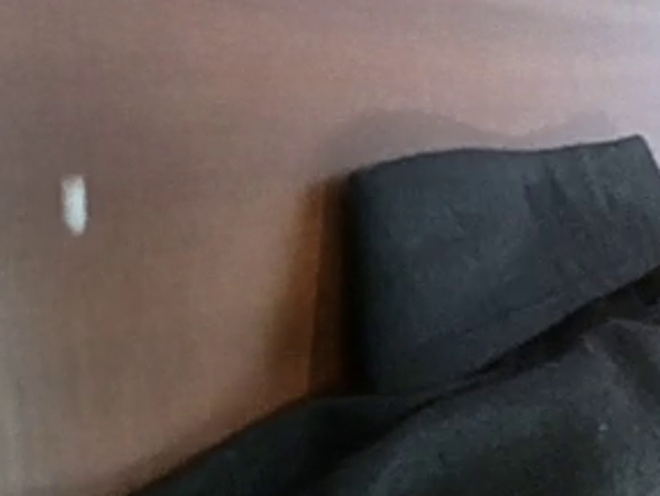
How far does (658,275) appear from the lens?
20.5 centimetres

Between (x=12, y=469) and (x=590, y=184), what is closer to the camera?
(x=12, y=469)

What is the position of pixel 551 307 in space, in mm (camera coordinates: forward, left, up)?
(161, -48, -12)

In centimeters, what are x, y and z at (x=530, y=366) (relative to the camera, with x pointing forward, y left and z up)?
(14.6, -3.9, -2.3)

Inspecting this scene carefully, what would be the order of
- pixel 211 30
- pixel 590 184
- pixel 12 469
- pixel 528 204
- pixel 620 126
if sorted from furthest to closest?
pixel 620 126 → pixel 590 184 → pixel 528 204 → pixel 211 30 → pixel 12 469

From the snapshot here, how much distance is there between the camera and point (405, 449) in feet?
0.377

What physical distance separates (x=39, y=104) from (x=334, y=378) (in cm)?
6.3

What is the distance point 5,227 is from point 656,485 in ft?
0.484

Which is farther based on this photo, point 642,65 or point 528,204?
point 642,65

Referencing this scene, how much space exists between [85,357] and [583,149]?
149 millimetres

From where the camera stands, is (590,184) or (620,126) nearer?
(590,184)

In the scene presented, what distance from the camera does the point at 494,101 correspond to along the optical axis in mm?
180

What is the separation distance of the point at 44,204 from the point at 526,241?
10.7cm

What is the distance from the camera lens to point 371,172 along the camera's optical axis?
13.4cm

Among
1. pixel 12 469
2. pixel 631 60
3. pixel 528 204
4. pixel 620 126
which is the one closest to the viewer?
pixel 12 469

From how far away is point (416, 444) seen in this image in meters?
0.117

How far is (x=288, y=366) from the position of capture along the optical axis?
0.117 metres

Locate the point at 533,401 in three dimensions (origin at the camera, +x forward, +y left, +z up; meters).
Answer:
(0.138, -0.038, -0.028)

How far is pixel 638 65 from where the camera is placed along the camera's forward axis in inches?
10.99

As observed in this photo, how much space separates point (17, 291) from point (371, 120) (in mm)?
78

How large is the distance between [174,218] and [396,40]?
0.072 meters

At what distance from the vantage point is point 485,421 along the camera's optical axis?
12.8cm

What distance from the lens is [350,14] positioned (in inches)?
5.66
